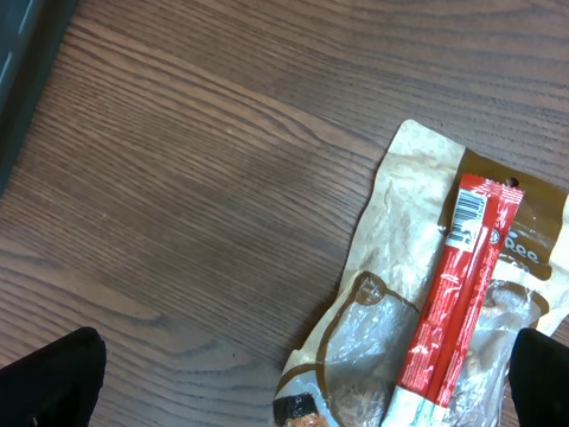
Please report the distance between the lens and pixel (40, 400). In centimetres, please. 7.4
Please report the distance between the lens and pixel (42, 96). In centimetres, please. 27.9
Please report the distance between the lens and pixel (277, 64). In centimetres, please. 26.0
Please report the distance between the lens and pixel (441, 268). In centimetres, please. 21.2
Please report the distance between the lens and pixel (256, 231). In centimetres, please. 26.0
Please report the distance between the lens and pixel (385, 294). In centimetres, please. 23.1
